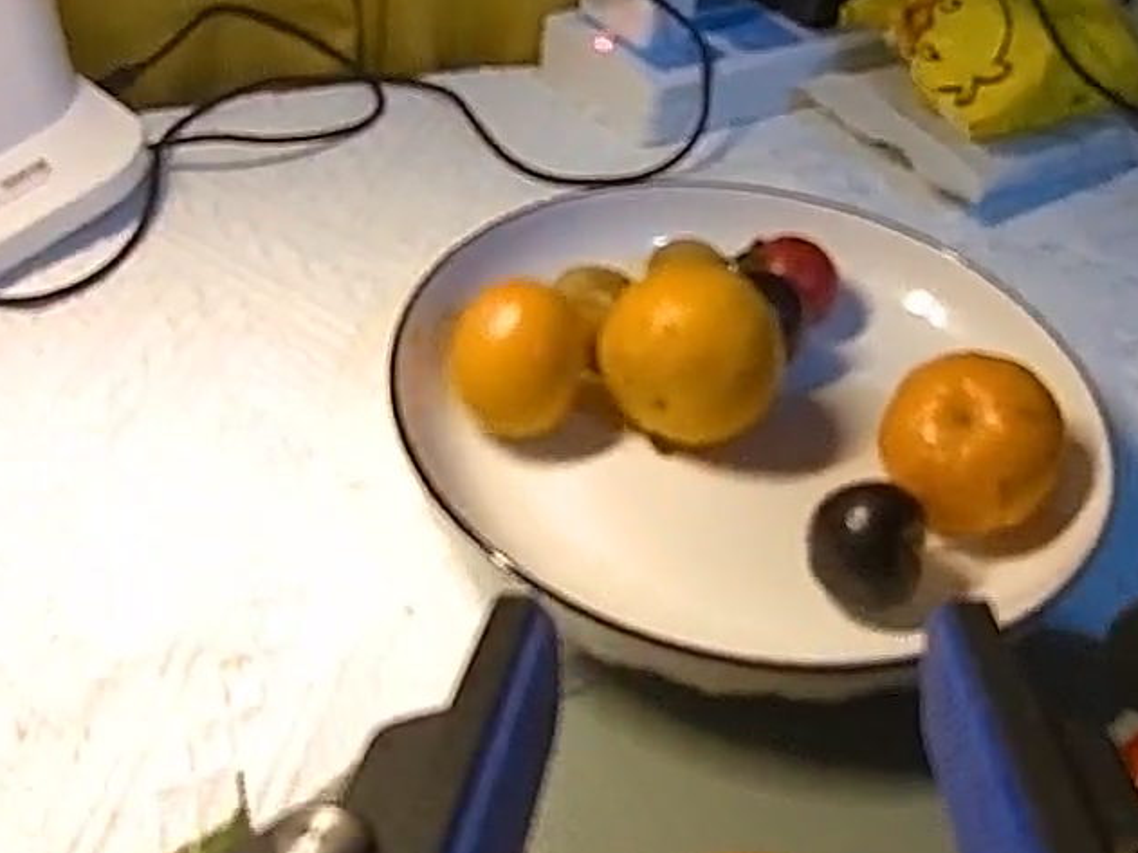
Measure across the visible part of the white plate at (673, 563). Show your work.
Actual span ≈ 17.2 cm
Opposite edges: (392, 353), (1102, 530)
Span in pixels = √((1102 − 392)² + (530 − 353)²) = 732 px
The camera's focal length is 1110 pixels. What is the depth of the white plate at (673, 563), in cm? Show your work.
Depth = focal length × actual span / span in pixels = 1110 × 17.2 / 732 = 26.1 cm
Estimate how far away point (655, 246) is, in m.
0.319
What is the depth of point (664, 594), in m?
0.238
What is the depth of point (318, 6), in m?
0.389
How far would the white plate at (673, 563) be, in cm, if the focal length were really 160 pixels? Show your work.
Depth = focal length × actual span / span in pixels = 160 × 17.2 / 732 = 3.8 cm
